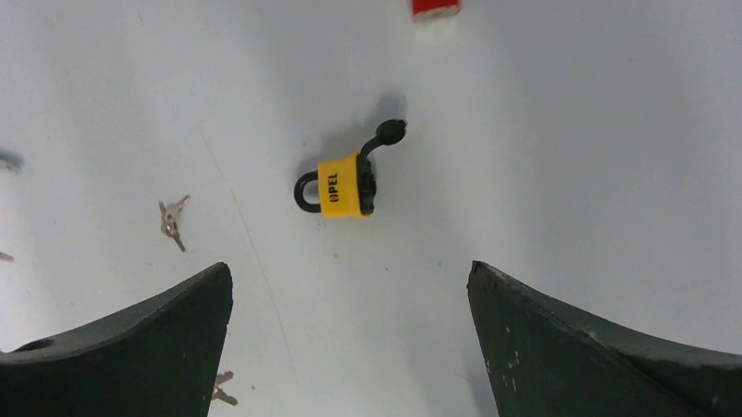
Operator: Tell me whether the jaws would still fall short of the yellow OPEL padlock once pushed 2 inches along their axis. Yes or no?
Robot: yes
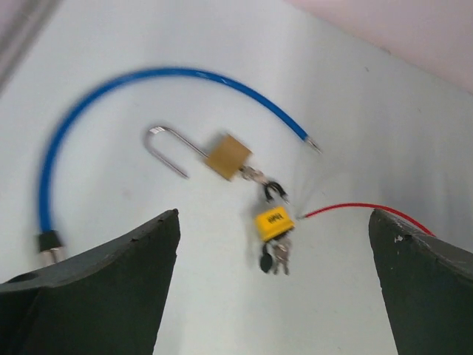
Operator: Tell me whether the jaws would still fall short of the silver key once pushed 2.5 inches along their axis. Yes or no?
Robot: yes
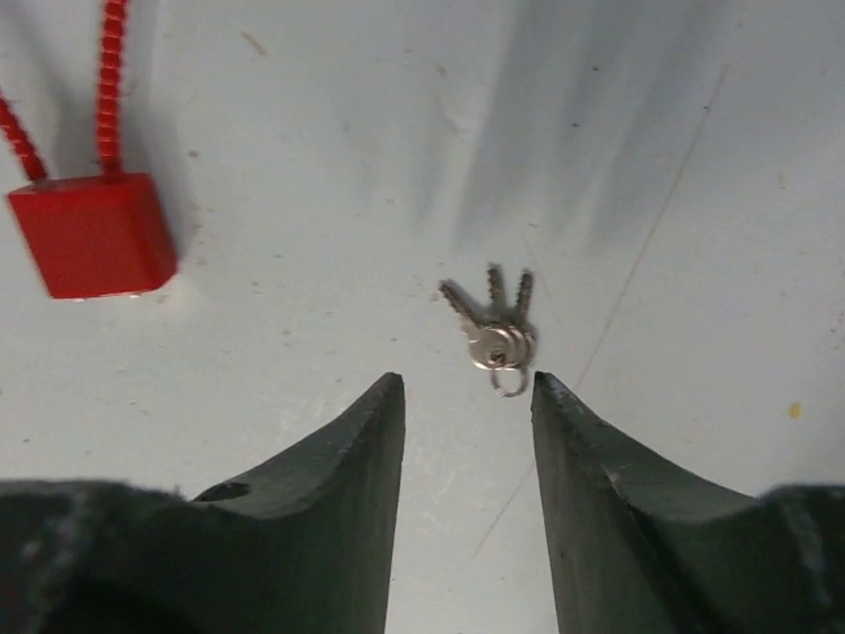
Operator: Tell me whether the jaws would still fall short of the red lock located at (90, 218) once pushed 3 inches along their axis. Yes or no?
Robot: no
